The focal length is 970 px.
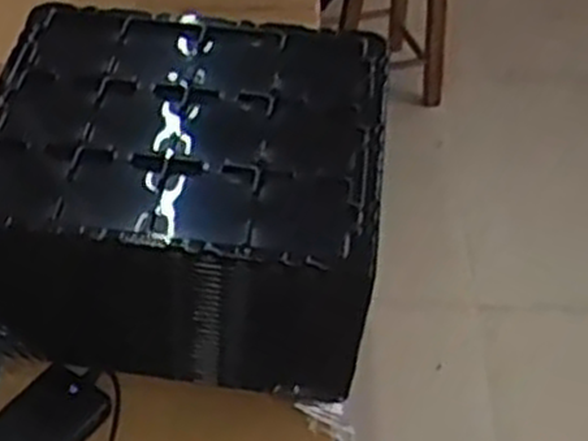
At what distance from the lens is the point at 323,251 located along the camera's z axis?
0.799 meters

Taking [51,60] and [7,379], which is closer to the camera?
[7,379]

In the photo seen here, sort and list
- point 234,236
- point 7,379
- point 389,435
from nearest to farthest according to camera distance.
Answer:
point 234,236, point 7,379, point 389,435

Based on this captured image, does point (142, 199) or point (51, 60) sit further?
point (51, 60)

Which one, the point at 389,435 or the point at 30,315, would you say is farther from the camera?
the point at 389,435

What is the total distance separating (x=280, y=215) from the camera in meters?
0.833

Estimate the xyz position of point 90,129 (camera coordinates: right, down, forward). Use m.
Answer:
(-0.186, -0.085, 0.879)

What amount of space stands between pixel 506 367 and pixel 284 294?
1121 mm

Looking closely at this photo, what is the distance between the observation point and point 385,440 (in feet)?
5.553

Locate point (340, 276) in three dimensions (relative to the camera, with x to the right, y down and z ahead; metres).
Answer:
(0.036, 0.046, 0.800)

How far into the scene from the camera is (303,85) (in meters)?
0.954

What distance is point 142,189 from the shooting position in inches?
34.21

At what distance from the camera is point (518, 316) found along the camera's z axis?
1.966 m

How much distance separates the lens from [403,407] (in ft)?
5.742

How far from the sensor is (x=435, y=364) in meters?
1.823

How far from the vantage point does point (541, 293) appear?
2113 millimetres

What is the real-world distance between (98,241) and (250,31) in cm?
31.9

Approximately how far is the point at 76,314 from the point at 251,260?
0.180 metres

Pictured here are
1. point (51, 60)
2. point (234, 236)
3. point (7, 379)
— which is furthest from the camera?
point (51, 60)

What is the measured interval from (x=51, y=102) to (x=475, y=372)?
1129 mm

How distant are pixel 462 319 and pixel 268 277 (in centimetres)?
118.3

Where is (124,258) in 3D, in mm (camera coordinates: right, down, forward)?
(-143, 31, 807)

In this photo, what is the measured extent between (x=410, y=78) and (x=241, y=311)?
1.724 meters
